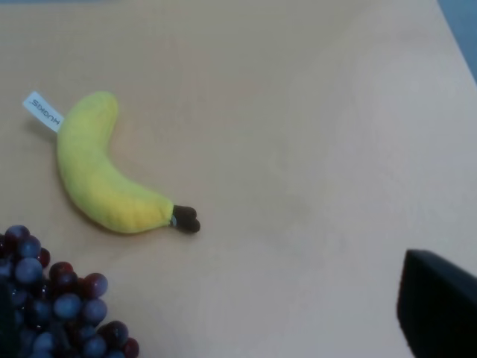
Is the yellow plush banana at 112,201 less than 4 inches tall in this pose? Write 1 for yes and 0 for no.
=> 1
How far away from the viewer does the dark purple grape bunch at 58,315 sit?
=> It's 13 inches away.
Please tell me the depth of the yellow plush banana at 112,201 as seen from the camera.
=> Maybe 15 inches.
